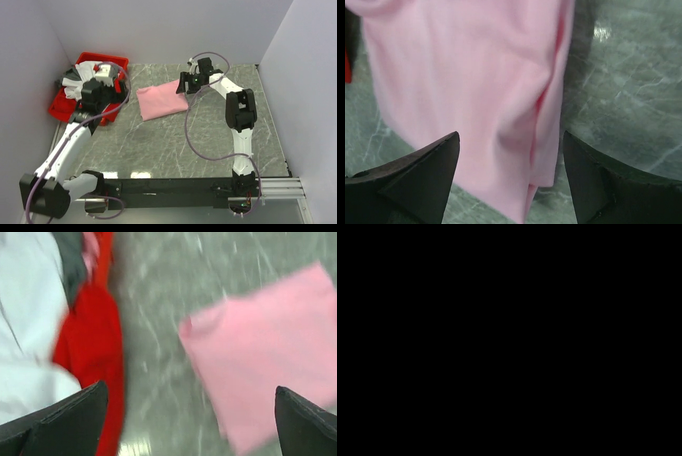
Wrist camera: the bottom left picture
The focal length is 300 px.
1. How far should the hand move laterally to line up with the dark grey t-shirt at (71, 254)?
left by 15.6 cm
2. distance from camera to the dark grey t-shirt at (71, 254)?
36.1 cm
